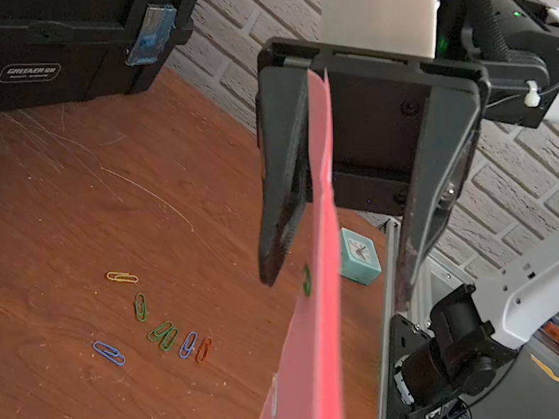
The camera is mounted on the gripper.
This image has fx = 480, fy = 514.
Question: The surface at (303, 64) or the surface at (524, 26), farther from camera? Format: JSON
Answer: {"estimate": "surface at (524, 26)"}

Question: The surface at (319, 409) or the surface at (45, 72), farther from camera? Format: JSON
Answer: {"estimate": "surface at (45, 72)"}

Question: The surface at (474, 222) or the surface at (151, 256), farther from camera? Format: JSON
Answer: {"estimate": "surface at (474, 222)"}

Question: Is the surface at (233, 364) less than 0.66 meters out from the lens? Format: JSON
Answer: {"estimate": true}

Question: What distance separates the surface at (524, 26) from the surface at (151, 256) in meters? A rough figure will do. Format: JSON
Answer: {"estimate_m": 0.38}

